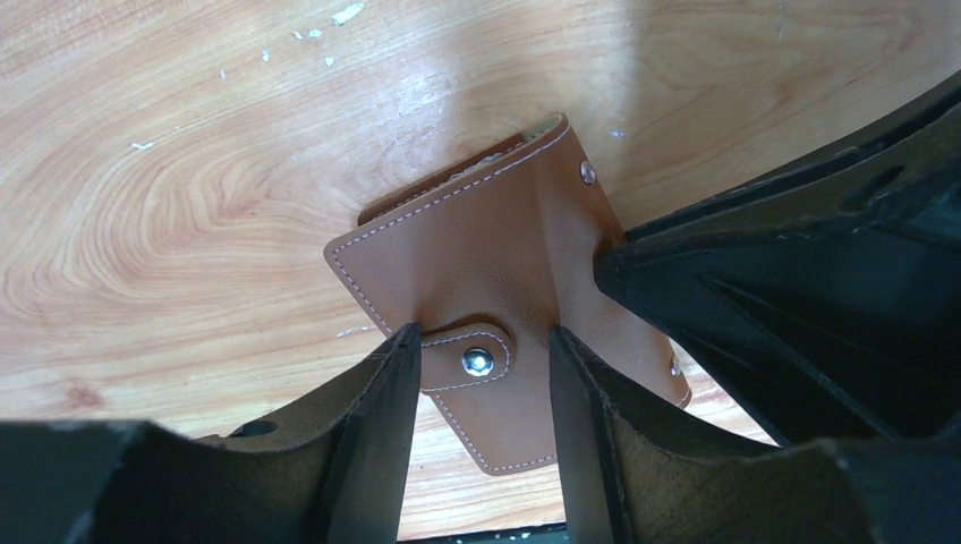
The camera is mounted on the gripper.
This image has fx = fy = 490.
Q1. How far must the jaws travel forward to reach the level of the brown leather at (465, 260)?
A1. 0.012 m

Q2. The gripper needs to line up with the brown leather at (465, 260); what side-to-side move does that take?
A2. Left: 0.006 m

